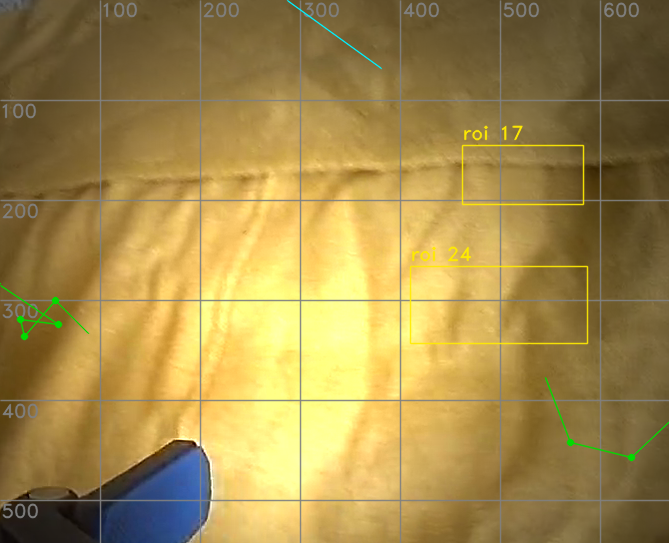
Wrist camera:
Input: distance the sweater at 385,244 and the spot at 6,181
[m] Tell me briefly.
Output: 0.218 m
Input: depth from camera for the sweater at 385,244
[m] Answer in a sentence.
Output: It's roughly 0.237 m from the lens.
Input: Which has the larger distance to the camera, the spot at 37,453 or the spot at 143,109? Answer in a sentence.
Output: The spot at 143,109 lies farther out.
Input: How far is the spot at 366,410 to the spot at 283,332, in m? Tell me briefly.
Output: ~0.041 m
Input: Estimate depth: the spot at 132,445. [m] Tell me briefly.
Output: 0.240 m from the camera.
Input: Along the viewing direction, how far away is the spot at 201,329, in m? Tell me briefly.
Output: Estimated at 0.250 m.
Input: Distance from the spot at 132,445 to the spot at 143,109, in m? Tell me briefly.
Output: roughly 0.156 m
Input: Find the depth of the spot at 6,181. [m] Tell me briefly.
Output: 0.349 m, roughly.
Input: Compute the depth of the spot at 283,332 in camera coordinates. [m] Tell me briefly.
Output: Somewhere near 0.236 m.
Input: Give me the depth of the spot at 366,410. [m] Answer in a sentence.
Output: Its depth is about 0.212 m.
